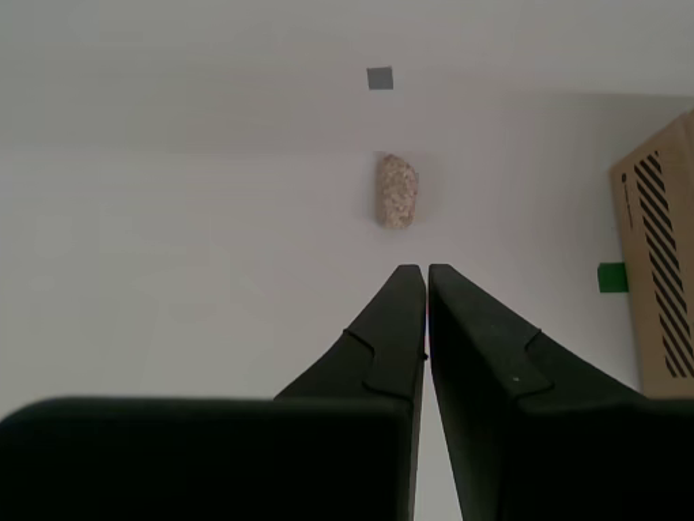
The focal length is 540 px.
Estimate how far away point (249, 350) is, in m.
0.40
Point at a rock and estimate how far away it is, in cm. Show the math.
Pixel: (395, 192)
Opposite edges: (396, 155), (396, 229)
Span in the image = 229 - 155 = 74 px
True span: about 6.1 cm
Distance from the camera = focal length * true span / span in the image = 540 * 6.1 / 74 = 44.5 cm
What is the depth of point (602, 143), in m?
0.48
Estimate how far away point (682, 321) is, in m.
0.36
